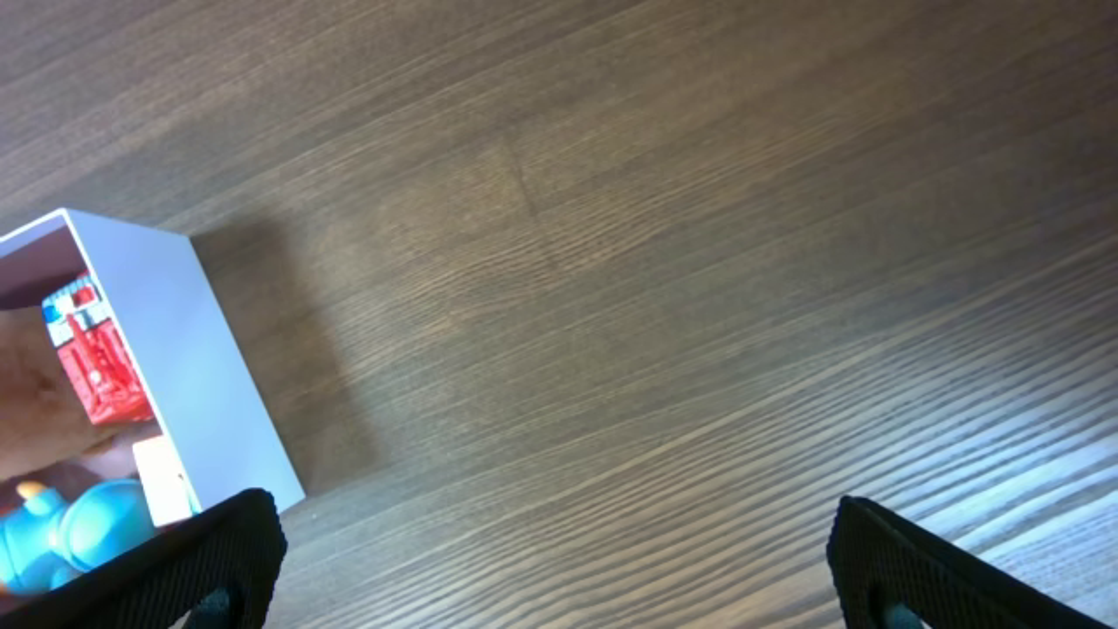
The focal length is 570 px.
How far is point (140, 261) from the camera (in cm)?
31.6
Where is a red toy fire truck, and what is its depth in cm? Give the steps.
Location: (98, 367)
Opposite edges: (64, 288), (122, 421)
Span in pixels = √((122 − 64)² + (421 − 288)²) = 145 px
Actual span ≈ 7.7 cm
Distance from the camera = focal length × actual span ÷ span in pixels = 570 × 7.7 ÷ 145 = 30.3 cm
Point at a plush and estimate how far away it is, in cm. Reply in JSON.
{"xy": [48, 434], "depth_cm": 31.0}
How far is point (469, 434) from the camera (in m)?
0.361
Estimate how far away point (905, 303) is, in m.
0.350
